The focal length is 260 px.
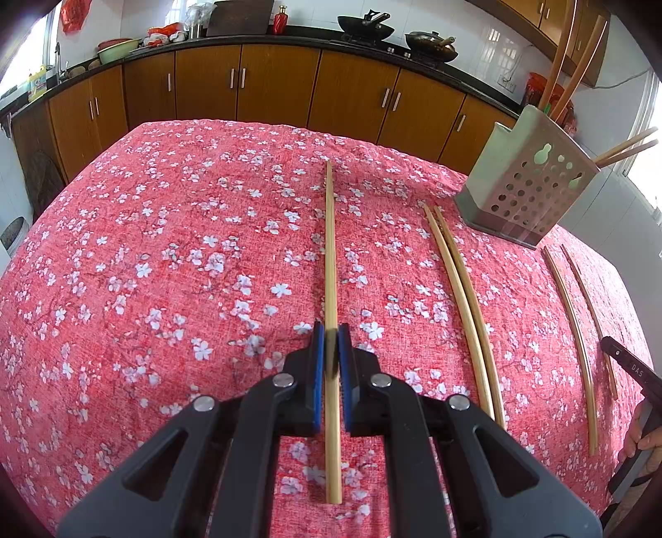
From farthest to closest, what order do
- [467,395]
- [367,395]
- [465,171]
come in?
[465,171], [467,395], [367,395]

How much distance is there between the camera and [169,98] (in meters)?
0.93

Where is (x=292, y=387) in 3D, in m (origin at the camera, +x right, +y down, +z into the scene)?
(-0.011, 0.035, 0.069)

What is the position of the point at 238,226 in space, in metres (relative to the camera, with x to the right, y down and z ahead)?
(-0.062, -0.030, 0.164)

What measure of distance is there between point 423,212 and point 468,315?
0.11 meters

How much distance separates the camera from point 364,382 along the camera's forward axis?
0.243ft

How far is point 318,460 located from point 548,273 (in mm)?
310

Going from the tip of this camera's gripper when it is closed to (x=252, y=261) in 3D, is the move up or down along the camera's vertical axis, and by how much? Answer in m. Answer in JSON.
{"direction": "up", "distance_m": 0.040}

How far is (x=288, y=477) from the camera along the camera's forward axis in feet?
0.27

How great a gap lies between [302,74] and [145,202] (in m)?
1.15

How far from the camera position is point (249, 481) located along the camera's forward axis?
0.119 ft

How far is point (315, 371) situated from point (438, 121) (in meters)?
1.40

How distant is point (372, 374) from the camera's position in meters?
0.08

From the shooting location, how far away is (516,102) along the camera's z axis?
4.099 feet

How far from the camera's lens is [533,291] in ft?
0.63

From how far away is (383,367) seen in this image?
0.12 meters

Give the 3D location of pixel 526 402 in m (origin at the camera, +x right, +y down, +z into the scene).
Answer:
(0.137, 0.092, 0.118)

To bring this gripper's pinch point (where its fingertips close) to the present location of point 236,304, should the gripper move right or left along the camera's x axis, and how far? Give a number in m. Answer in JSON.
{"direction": "left", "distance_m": 0.049}

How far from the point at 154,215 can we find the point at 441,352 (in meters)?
0.22

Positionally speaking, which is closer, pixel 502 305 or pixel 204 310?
pixel 204 310

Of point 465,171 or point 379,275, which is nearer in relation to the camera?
point 379,275

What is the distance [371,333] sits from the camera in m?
0.13

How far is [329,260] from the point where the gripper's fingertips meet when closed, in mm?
49

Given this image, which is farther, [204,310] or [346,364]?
[204,310]

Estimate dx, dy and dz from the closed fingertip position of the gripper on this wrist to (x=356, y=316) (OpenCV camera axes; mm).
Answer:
(15, -9, 9)

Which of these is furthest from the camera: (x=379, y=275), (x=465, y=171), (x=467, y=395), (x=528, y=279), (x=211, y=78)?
(x=465, y=171)
